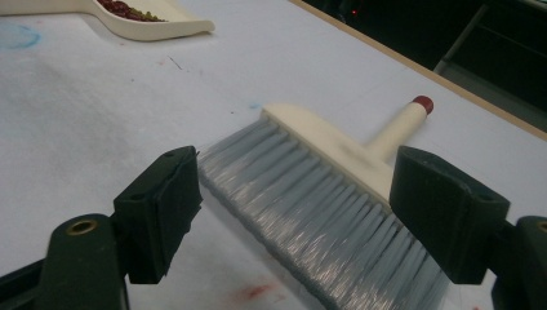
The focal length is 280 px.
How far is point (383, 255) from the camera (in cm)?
15.1
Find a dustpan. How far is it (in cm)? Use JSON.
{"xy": [183, 25], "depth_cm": 28.4}
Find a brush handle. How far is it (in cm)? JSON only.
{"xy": [407, 122], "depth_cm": 24.8}
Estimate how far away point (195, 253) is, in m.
0.14
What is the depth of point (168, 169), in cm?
7.9
